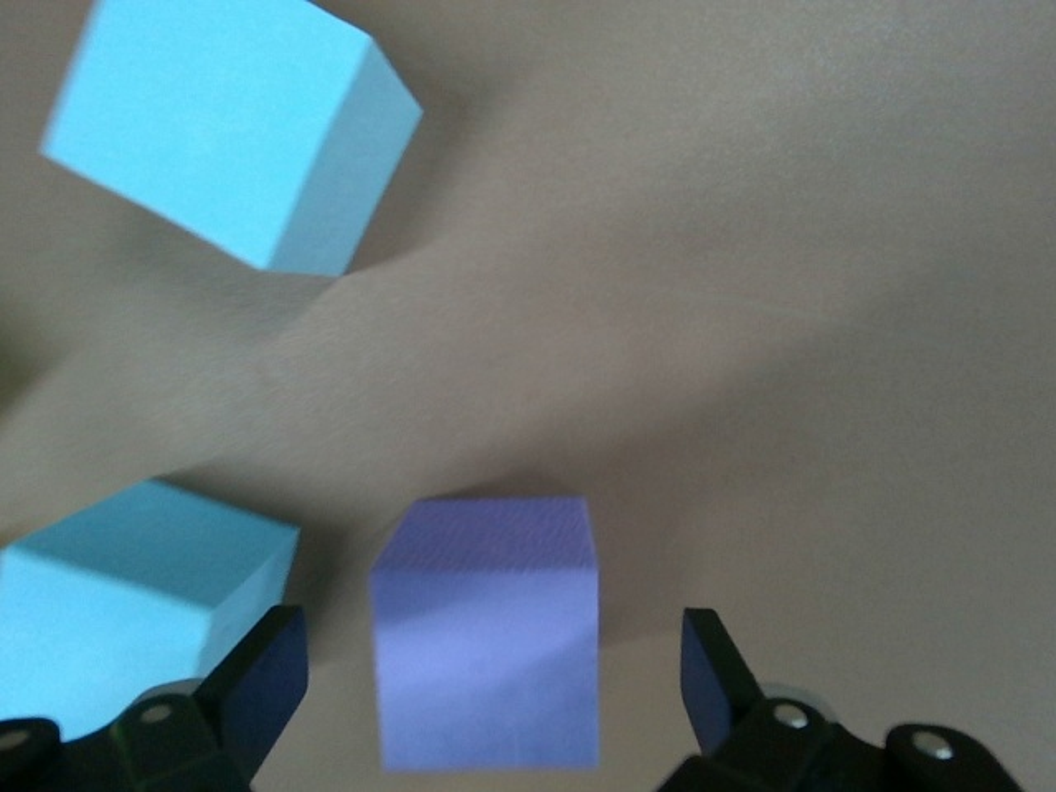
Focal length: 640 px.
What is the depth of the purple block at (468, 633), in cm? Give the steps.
True size ≈ 5.9 cm
Endpoints: (374, 636), (595, 631)
Size in pixels = √((595 - 374)² + (636 - 631)²) = 221 px
Depth = focal length · true size / size in pixels = 640 · 5.9 / 221 = 17.1 cm
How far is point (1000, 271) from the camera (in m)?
0.21
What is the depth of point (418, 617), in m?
0.17
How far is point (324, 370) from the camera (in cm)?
21.9
